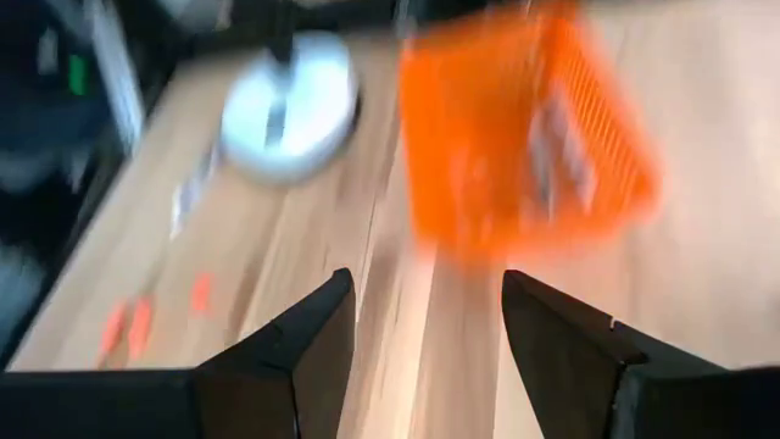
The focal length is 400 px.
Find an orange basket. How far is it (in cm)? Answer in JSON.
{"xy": [510, 103], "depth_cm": 28.7}
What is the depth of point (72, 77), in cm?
56.3
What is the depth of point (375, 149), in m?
0.315
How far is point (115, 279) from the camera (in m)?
0.344
